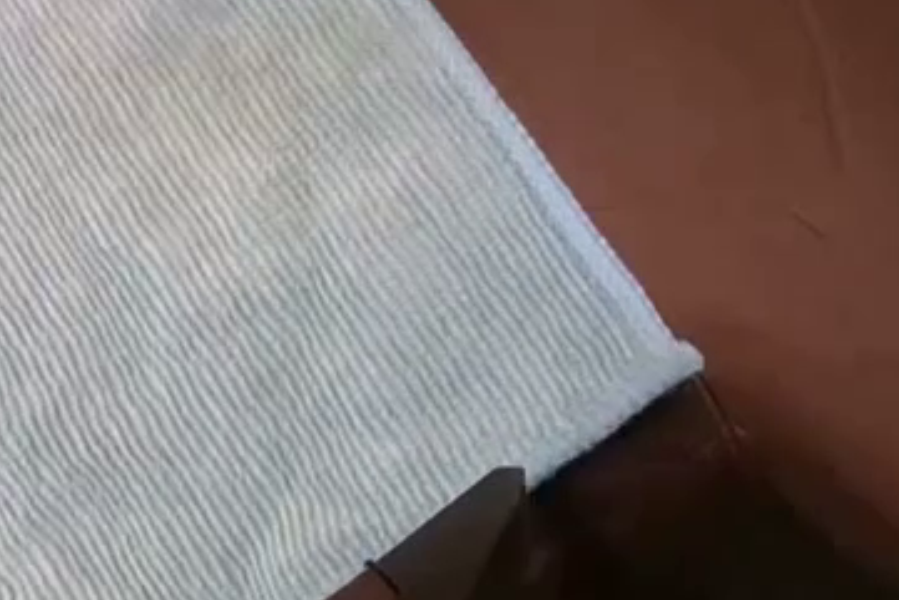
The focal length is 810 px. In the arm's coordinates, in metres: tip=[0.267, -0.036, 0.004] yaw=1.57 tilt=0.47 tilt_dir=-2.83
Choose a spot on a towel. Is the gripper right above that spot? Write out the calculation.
Towel: pixel (197, 290)
Spot straight below the gripper: (640, 491)
Offset right in the image: about -0.070 m
Offset up in the image: about 0.032 m
Image right, in the arm's axes = (cos(yaw), sin(yaw)) = (cos(1.57), sin(1.57)) = (0.001, 1.000)
Image up, in the arm's axes = (-sin(yaw), cos(yaw)) = (-1.000, 0.001)
Move = offset right * image right + offset up * image up = -0.070 * (0.001, 1.000) + 0.032 * (-1.000, 0.001) = (-0.032, -0.070) m
New position = tip + move = (0.267, -0.036) + (-0.032, -0.070) = (0.235, -0.106) m
Length of the move = sqrt((-0.032)^2 + (-0.070)^2) = 0.077 m
Lined up (within 0.02 m)? 0.077 >= 0.02, so no
